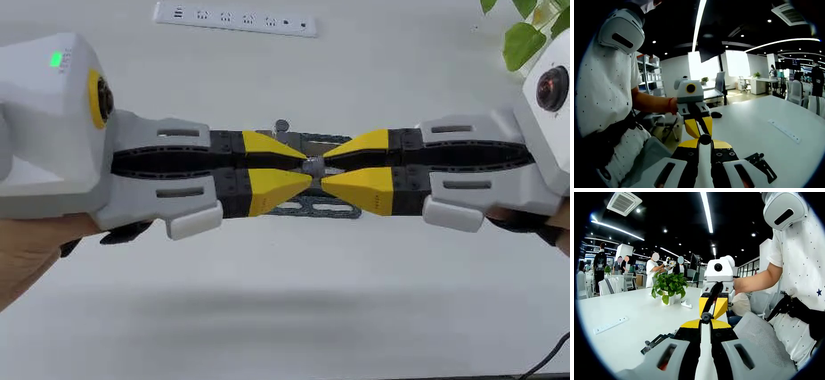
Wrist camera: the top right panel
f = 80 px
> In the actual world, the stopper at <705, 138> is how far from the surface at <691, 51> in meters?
4.96 m
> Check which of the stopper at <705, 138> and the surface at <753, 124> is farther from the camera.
The surface at <753, 124>
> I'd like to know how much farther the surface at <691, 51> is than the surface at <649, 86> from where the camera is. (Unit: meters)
1.65 m
